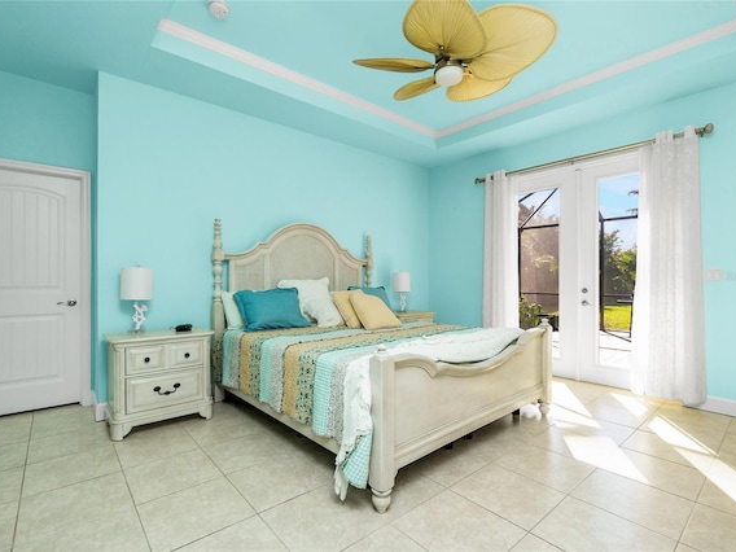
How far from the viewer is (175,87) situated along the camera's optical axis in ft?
10.2

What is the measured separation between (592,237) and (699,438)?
201cm

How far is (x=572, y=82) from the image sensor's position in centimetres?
342

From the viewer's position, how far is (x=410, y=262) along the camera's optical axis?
527 centimetres

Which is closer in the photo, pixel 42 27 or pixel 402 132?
pixel 42 27

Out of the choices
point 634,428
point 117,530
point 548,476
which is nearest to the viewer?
point 117,530

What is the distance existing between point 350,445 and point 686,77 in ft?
12.1

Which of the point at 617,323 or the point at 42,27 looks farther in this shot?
the point at 617,323

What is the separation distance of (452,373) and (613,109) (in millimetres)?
3100

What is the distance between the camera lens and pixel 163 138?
315 cm

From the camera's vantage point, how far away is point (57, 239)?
121 inches

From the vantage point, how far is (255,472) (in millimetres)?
2114

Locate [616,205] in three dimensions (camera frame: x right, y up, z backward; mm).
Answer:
(2480, 708, -3854)

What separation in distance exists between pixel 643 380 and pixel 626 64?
2716 mm

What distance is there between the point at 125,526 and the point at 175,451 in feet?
2.47

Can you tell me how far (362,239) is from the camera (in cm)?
468

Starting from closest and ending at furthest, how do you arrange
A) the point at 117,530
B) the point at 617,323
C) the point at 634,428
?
the point at 117,530 < the point at 634,428 < the point at 617,323

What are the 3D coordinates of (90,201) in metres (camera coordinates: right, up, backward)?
(-2.39, 0.64, -3.18)

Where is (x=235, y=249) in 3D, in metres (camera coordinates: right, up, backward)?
(-1.27, 0.25, -3.57)

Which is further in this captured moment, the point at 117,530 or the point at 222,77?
the point at 222,77

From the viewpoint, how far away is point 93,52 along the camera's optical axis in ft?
8.50

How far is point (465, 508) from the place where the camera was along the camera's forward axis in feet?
5.92

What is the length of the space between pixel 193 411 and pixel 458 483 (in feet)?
6.49
